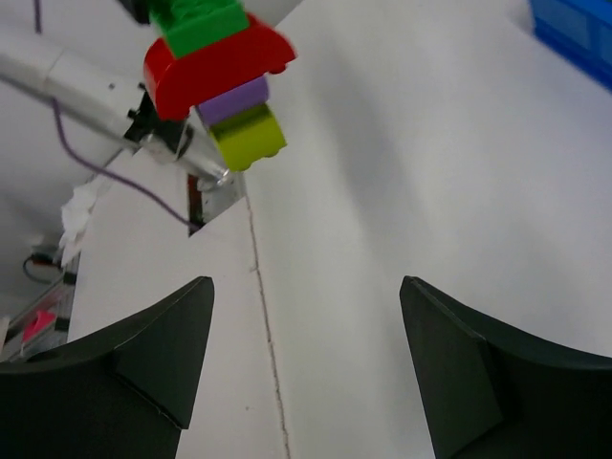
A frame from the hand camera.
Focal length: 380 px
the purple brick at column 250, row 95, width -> 0.4 inches.
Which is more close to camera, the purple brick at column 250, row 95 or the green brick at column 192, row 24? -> The green brick.
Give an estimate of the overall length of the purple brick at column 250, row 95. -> 1.3 inches.
